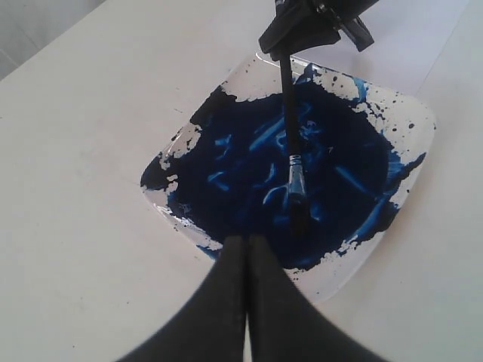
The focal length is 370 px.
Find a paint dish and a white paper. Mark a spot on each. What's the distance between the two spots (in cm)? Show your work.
Paint dish: pixel (216, 181), depth: about 38.7 cm
White paper: pixel (411, 30), depth: about 43.5 cm
Offset in the image plane: about 28.2 cm
Depth offset = 43.5 - 38.7 = 4.8 cm
Distance = sqrt(offset in the image plane^2 + depth offset^2) = sqrt(28.2^2 + 4.8^2) = 28.6 cm
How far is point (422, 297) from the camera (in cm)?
29.2
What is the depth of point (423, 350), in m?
0.274
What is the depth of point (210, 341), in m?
0.064
